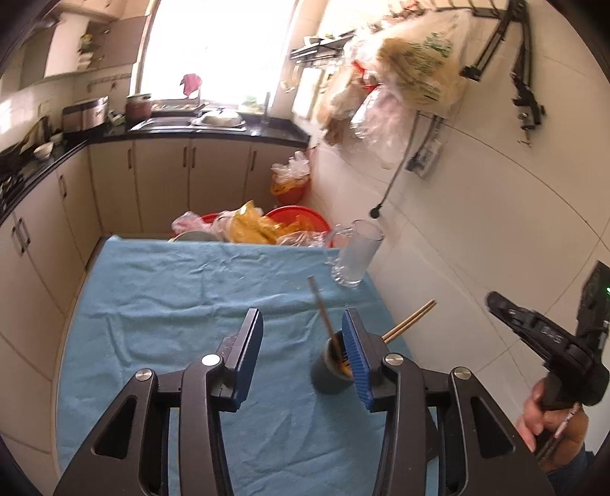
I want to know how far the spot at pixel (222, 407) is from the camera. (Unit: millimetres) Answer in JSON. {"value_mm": 64}
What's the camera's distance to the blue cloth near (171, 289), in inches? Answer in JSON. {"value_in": 16.5}
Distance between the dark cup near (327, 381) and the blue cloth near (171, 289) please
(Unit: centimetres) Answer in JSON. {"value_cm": 34.2}
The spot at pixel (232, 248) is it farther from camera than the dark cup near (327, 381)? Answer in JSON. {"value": true}
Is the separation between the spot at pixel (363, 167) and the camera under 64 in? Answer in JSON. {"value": true}
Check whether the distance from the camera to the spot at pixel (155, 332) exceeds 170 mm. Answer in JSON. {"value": true}
